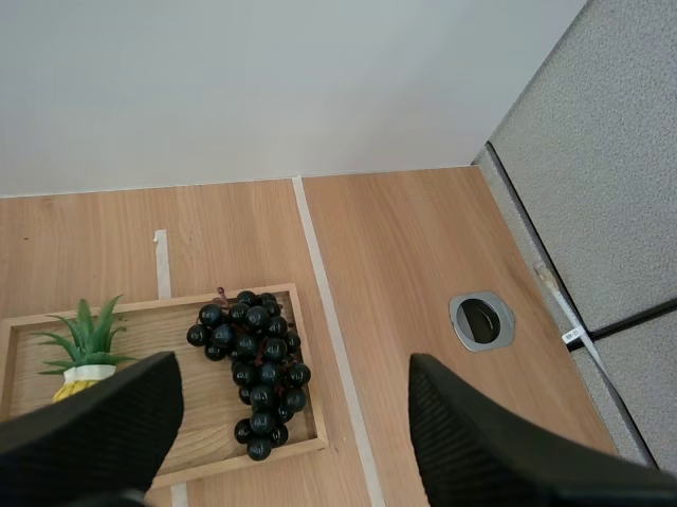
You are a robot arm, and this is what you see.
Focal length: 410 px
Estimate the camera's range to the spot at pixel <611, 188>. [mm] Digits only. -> 401
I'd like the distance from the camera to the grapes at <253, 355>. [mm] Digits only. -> 359
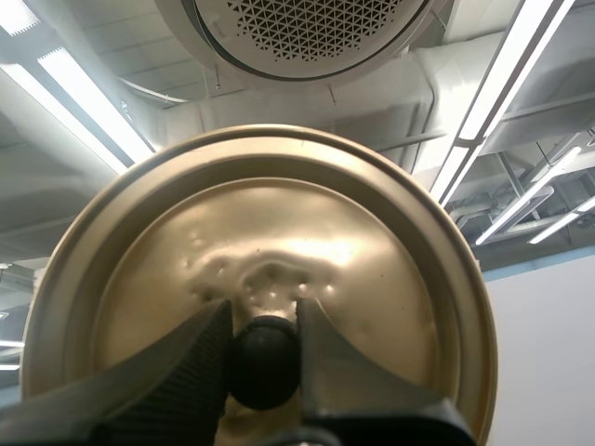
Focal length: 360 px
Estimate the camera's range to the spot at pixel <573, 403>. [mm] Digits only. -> 507
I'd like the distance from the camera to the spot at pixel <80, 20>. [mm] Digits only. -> 1828
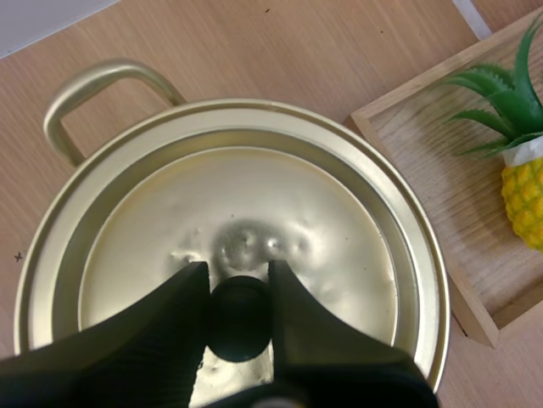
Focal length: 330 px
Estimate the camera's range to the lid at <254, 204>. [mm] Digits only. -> 141
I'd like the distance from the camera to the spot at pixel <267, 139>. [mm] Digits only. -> 140
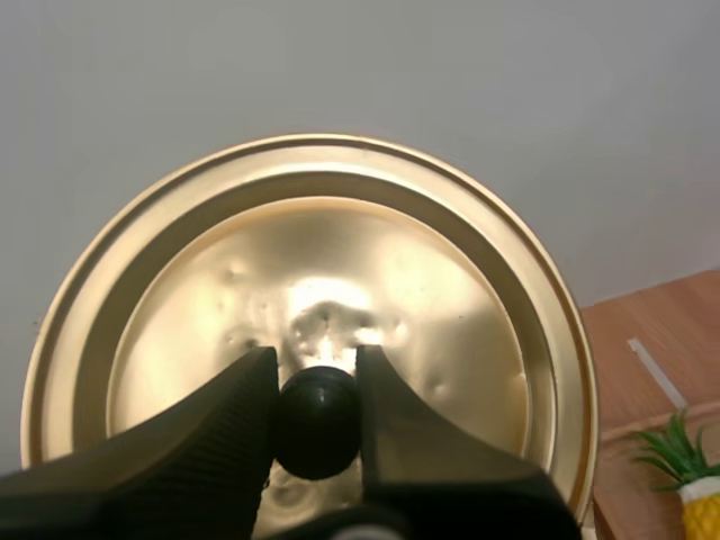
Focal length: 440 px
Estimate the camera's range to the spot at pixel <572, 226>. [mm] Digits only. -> 425
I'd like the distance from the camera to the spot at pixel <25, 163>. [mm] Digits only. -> 272
